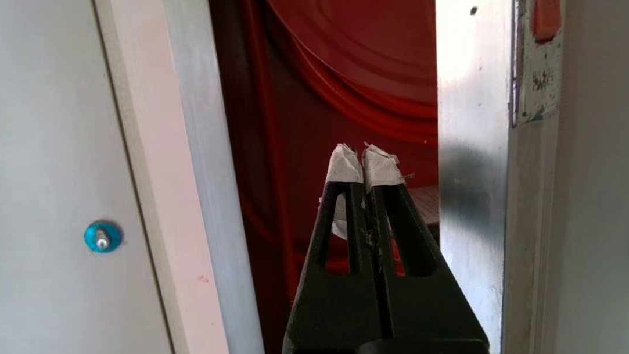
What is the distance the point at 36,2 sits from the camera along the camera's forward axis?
489 mm

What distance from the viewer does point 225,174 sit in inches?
14.27

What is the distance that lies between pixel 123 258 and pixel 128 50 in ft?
1.004

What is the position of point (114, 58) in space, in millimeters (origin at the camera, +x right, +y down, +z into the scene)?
(-272, -162, 520)

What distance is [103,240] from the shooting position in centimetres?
56.9

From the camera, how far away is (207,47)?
333 mm

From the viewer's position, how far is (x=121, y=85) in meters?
0.530

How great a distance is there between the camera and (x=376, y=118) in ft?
1.506

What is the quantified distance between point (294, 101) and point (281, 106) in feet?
0.061

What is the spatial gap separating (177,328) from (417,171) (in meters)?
0.449

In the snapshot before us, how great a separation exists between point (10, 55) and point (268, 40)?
344mm

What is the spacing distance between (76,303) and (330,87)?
504mm

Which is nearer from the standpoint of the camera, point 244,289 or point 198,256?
point 244,289

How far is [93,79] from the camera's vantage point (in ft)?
1.716

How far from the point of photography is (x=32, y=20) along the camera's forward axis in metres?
0.493

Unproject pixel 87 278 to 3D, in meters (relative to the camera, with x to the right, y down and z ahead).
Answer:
(-0.342, 0.153, 0.580)

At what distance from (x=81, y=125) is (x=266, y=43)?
0.293 meters

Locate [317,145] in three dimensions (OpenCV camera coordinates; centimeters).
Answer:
(0.5, -4.6, 53.5)

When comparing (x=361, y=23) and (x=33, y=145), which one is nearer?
(x=361, y=23)

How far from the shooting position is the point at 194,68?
337 millimetres

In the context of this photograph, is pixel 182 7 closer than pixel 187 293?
Yes
